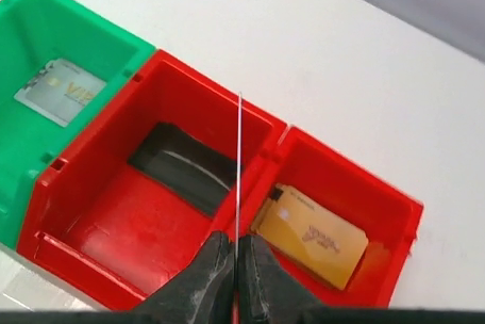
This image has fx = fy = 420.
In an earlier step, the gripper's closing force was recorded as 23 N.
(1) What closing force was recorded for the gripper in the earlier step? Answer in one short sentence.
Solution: The recorded closing force was 23 N.
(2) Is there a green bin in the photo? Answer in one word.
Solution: Yes
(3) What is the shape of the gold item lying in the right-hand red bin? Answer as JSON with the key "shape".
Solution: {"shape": "rectangle"}
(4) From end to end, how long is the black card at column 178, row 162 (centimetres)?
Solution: 8.5 cm
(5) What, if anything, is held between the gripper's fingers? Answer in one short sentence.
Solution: The gripper is holding a thin, flat object seen edge-on.
